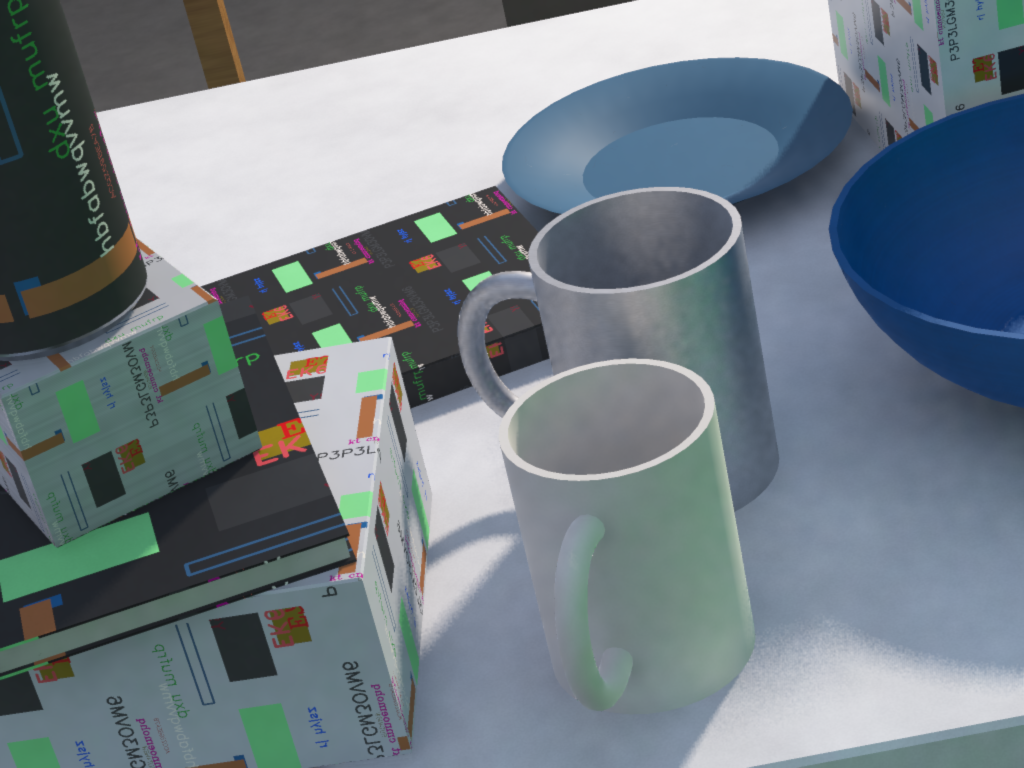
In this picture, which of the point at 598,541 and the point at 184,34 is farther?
the point at 184,34

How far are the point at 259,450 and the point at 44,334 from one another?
87 mm

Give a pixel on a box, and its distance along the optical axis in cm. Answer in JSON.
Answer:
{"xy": [125, 411], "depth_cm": 71.2}

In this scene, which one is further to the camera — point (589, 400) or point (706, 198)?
point (706, 198)

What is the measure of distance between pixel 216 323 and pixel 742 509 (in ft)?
0.683

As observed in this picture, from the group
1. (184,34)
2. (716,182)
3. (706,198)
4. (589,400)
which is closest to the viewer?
(589,400)

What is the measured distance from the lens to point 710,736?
70.5 centimetres

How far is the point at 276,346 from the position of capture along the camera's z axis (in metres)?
0.942

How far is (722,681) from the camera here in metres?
0.723

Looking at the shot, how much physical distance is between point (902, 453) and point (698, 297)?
0.111 m

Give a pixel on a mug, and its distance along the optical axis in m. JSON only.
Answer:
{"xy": [630, 534], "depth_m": 0.683}

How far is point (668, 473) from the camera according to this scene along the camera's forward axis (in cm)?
67.7

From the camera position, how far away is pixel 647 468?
26.50 inches

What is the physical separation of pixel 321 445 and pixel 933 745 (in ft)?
0.741

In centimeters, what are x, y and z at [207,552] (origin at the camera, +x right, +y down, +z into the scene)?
(-9.5, 5.2, 69.8)

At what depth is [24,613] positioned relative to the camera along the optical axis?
689mm

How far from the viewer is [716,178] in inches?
40.22

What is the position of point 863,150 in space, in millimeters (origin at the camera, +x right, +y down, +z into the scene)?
(161, -107, 1026)

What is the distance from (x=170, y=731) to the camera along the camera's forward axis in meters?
0.722
